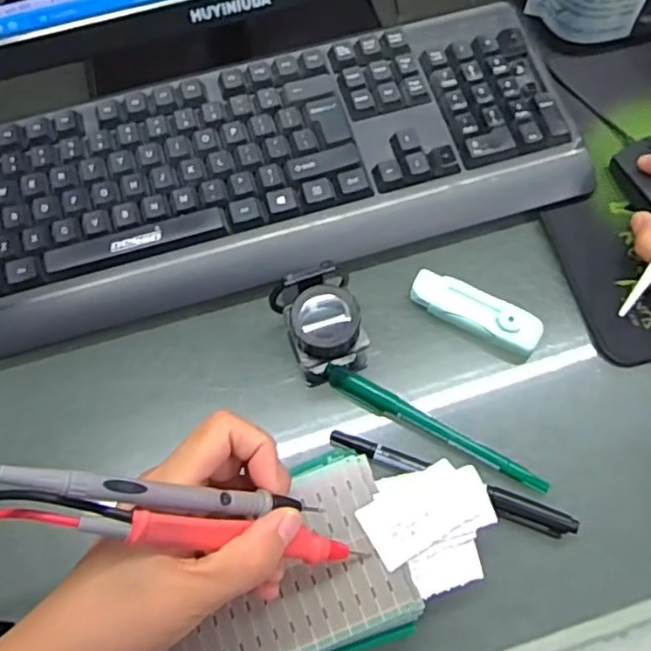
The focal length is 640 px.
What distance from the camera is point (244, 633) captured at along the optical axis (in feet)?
1.01

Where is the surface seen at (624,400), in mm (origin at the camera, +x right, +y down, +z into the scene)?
(177, 44, 379)

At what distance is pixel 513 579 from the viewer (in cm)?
34.1

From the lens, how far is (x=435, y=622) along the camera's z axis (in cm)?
33.5

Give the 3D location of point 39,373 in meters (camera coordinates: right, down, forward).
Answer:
(-0.179, 0.030, 0.401)

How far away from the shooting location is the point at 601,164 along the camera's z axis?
44.2cm

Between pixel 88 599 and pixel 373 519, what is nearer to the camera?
pixel 88 599

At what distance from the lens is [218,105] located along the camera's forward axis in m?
0.43

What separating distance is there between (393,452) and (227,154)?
218 mm

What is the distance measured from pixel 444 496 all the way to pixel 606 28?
36.6 cm

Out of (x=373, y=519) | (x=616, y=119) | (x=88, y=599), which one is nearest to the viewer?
(x=88, y=599)

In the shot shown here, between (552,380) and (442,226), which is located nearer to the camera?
(552,380)

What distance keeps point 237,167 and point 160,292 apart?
0.10 m

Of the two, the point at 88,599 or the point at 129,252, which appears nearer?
the point at 88,599

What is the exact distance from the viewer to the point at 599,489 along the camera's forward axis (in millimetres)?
357

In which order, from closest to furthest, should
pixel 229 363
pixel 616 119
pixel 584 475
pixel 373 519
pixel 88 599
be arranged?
pixel 88 599 → pixel 373 519 → pixel 584 475 → pixel 229 363 → pixel 616 119

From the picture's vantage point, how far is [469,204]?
0.42 m

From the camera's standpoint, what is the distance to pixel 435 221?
42.3 centimetres

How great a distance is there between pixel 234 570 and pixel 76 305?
0.21m

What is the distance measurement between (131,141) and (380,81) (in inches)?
6.76

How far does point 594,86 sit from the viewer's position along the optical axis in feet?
1.56

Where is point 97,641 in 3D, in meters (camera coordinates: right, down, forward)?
(-0.090, 0.125, 0.252)

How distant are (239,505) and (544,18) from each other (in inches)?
16.68
